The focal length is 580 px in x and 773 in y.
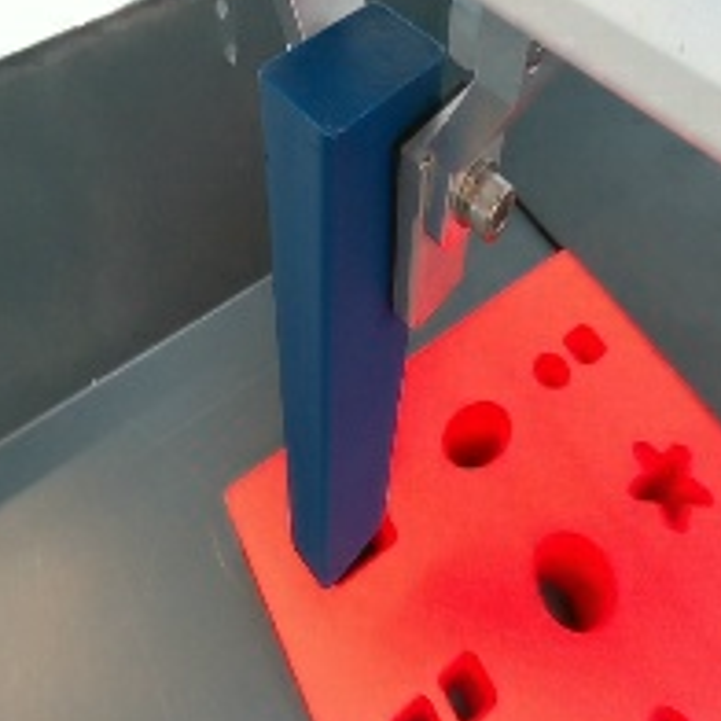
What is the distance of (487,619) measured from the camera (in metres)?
0.253

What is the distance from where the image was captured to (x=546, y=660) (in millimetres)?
245

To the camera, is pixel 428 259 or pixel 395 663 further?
pixel 395 663

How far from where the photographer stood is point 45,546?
12.62 inches

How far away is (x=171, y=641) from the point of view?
29.8 centimetres

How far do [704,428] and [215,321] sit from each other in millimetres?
296

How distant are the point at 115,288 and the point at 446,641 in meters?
0.250

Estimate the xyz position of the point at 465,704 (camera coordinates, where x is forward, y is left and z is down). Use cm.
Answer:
(26.1, -4.8, 11.8)

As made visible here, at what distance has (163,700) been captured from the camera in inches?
11.22

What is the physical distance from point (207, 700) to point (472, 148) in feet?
0.835

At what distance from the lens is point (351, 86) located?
0.109 m

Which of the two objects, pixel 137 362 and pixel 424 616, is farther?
pixel 137 362

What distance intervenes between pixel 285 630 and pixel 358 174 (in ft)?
0.605

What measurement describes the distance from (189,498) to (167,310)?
0.101 m

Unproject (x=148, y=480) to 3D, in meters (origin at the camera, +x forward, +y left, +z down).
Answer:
(0.339, 0.125, 0.053)

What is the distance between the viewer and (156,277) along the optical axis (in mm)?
366

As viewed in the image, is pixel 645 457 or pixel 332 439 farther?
pixel 645 457

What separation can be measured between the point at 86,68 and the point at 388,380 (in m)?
0.237

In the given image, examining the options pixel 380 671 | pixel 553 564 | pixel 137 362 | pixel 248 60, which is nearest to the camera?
pixel 380 671

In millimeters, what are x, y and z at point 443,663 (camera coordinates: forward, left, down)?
(244, -35, 97)

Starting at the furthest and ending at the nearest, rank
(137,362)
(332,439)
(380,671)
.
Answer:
(137,362)
(380,671)
(332,439)

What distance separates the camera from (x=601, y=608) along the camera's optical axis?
0.879 ft

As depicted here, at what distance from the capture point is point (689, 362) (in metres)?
0.358
